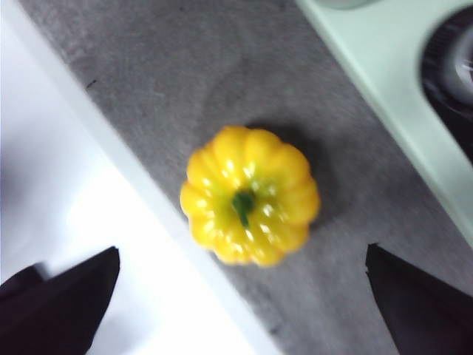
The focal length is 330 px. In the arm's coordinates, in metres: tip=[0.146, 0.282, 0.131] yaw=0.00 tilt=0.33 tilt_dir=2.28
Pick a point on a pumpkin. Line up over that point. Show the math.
Pumpkin: at (250, 195)
Going straight down, the gripper lands at: (266, 220)
Offset right in the image ~ -0.008 m
Offset up in the image ~ 0.013 m
Image right, in the arm's axes = (cos(yaw), sin(yaw)) = (cos(0.00), sin(0.00)) = (1.000, 0.000)
Image up, in the arm's axes = (-sin(yaw), cos(yaw)) = (0.000, 1.000)
Move = offset right * image right + offset up * image up = -0.008 * (1.000, 0.000) + 0.013 * (0.000, 1.000) = (-0.008, 0.013) m
Goal = tip + move = (0.146, 0.282) + (-0.008, 0.013) = (0.138, 0.295) m
Length of the move = sqrt((-0.008)**2 + 0.013**2) = 0.015 m
Lined up before the move (within 0.02 m)? 0.015 < 0.02, so yes
